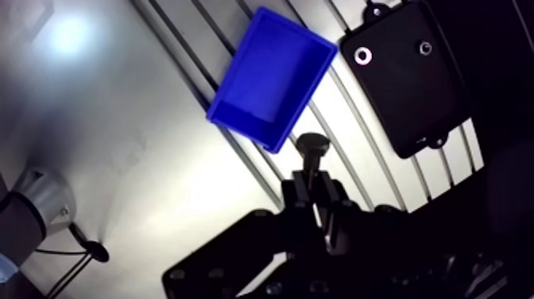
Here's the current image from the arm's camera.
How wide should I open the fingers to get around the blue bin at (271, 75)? Approx. 10.2cm.
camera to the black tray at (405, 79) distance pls Approx. 39.4cm.
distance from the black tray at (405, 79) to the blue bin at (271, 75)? Approx. 19.6cm.
